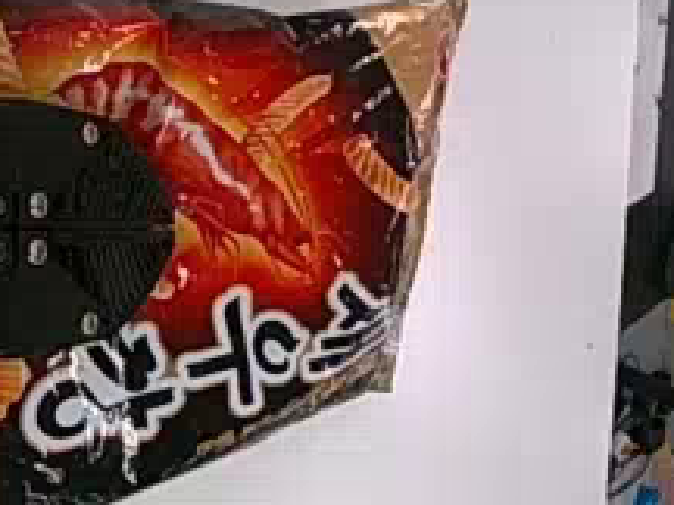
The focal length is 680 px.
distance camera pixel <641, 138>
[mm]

1827mm

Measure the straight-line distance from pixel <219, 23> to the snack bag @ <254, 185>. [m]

0.05m

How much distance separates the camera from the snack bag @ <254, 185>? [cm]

21cm

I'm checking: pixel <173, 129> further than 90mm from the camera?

Yes

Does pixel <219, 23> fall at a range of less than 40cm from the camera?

Yes

